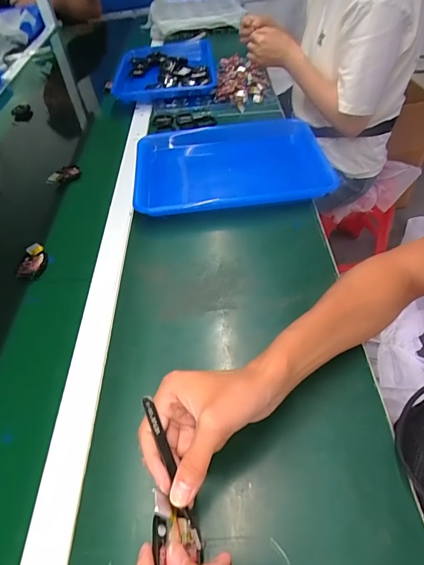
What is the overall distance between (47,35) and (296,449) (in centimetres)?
170.6

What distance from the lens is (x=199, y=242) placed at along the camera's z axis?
0.573m

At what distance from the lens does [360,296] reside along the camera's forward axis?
15.52 inches

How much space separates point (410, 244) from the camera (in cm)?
43.0

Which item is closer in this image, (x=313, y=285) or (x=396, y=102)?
(x=313, y=285)

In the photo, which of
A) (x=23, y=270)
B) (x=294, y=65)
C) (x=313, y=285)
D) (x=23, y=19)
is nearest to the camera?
(x=313, y=285)

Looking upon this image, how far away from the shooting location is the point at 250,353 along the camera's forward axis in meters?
0.428

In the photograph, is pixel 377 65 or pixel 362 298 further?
pixel 377 65

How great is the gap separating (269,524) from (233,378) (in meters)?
0.124

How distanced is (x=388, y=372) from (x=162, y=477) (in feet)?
2.610

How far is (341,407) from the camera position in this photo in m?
0.370

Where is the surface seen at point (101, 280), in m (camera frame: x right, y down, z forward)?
(-0.311, -0.004, 1.042)

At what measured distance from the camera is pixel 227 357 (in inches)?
16.81

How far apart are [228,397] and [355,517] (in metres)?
0.148

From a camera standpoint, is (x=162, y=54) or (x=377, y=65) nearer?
(x=377, y=65)

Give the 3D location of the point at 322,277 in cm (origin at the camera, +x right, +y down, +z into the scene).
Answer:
(14.1, -0.6, 47.6)

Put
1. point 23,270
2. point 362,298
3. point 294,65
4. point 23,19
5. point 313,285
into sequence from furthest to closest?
point 23,19 → point 294,65 → point 23,270 → point 313,285 → point 362,298

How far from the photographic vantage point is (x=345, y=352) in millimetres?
406

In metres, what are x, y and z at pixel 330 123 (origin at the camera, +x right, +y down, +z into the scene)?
(0.299, -0.401, 0.938)

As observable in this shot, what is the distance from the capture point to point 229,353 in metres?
0.429

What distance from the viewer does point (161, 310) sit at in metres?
0.474

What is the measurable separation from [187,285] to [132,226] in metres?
0.160

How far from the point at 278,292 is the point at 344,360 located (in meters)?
0.119
